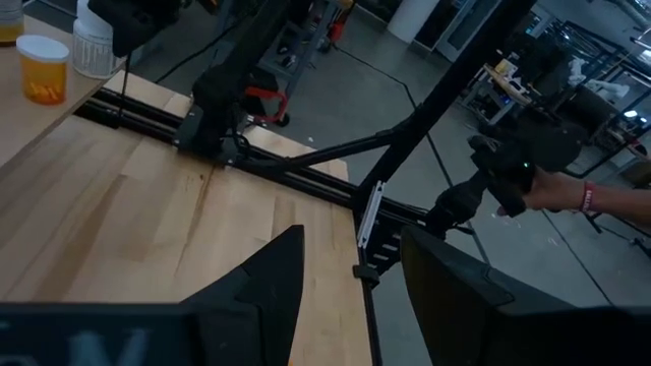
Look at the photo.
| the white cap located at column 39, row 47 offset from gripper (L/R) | Left by 33 cm |
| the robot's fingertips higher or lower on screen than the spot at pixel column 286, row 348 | Higher |
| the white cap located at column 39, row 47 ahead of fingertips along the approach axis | 29 cm |
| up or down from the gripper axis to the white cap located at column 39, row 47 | Up |
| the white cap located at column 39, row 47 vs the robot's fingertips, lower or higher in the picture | Higher |
